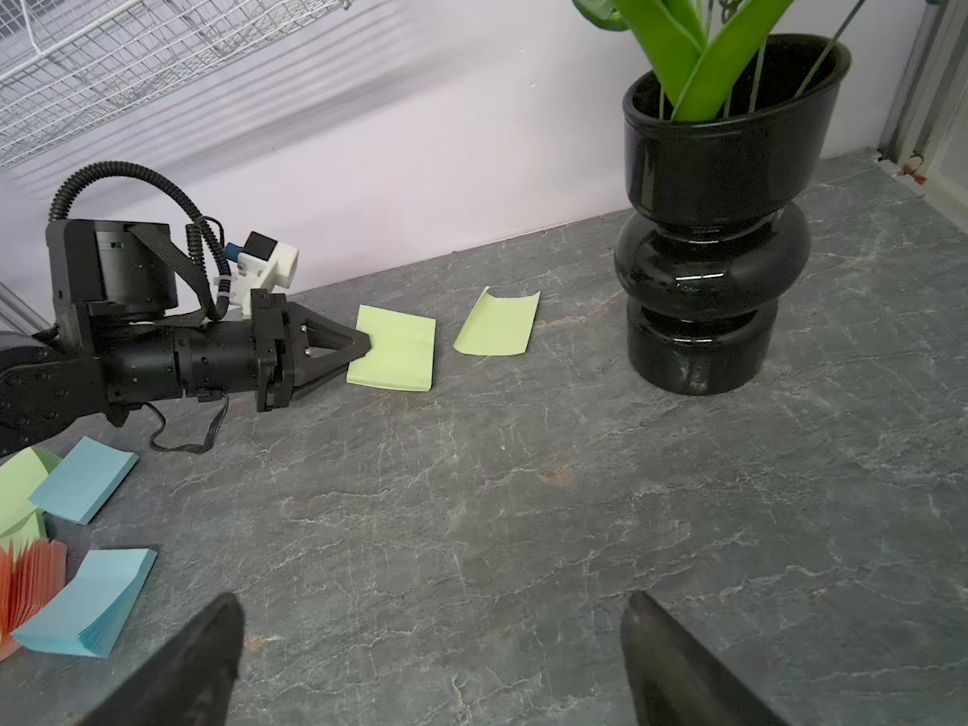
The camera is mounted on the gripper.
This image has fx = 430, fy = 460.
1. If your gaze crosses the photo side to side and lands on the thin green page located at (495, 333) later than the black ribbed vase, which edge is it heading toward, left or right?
left
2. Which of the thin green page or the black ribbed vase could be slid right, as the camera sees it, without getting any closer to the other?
the black ribbed vase
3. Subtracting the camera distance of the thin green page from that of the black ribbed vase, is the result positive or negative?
negative
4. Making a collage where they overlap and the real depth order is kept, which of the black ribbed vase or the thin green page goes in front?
the black ribbed vase
